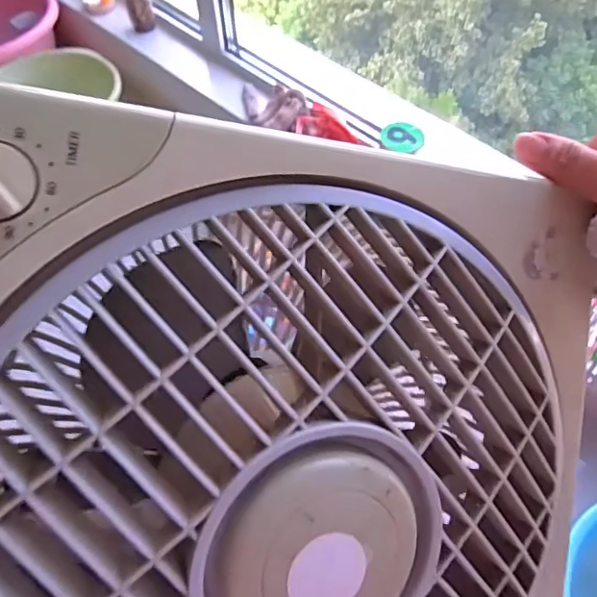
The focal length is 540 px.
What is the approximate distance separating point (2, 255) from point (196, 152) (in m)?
0.072

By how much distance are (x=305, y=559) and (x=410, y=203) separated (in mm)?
146

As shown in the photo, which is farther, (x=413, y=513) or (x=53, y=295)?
(x=413, y=513)

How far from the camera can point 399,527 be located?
8.52 inches

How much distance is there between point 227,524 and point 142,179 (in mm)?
124

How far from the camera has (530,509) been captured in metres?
0.266

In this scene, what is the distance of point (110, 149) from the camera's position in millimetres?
185

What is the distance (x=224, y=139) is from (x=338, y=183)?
51 mm

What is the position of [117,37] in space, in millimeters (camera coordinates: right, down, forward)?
(-513, -748, 1517)

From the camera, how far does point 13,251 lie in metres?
0.181

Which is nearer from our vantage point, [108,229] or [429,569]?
[108,229]

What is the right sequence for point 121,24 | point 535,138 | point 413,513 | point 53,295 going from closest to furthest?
point 53,295
point 413,513
point 535,138
point 121,24

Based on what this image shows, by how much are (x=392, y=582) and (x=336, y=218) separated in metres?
0.145

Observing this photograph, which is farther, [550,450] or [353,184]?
[550,450]

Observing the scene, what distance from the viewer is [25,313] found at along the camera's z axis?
0.188 meters

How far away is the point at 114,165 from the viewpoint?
18.6cm

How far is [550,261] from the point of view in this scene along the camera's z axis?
264 millimetres

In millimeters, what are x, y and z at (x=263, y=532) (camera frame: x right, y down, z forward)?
(-11, 81, 198)

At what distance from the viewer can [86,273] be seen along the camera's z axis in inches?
7.52

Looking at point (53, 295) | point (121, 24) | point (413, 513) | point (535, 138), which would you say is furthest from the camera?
point (121, 24)

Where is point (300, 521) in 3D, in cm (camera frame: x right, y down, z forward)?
(0.1, 7.9, 20.0)

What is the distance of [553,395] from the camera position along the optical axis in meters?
0.269

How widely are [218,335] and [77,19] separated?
171.5 cm
